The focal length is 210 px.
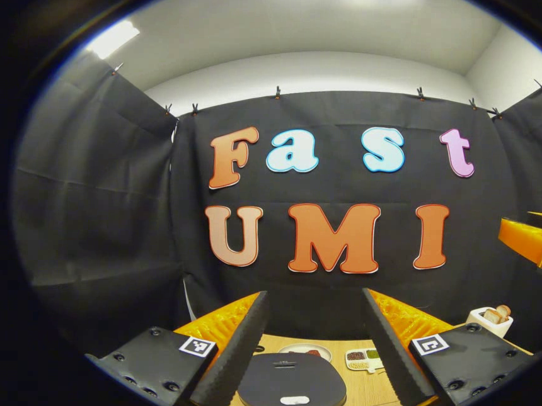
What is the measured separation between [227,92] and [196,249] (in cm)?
113.1

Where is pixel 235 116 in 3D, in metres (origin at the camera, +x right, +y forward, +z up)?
(-0.224, 1.048, 0.553)

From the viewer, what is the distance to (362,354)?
48.1 cm

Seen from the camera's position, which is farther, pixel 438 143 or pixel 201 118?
pixel 201 118

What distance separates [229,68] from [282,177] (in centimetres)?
118.4

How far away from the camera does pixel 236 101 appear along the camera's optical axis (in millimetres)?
1073

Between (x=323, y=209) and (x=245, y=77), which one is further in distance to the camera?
(x=245, y=77)

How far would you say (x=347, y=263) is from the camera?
2.294 ft

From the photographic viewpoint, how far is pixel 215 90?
3.885 ft

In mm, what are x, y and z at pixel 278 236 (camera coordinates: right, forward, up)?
(28, 834, -161)

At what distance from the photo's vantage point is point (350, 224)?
71.9cm

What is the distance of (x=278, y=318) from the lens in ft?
2.574

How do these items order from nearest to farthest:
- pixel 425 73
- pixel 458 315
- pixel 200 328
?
1. pixel 200 328
2. pixel 458 315
3. pixel 425 73

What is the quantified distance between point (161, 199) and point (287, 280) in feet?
2.627

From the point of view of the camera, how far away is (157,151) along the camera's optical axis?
1006 mm

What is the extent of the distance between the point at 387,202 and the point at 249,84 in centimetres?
117.1

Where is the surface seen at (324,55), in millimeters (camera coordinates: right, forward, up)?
(301, 1024, 1193)

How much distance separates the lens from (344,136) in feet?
2.624

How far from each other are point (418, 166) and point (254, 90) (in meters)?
1.065

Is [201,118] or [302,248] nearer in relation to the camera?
[302,248]

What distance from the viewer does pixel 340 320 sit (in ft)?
2.211

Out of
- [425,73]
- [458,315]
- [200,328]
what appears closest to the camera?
[200,328]

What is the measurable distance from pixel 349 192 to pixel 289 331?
2.499 ft
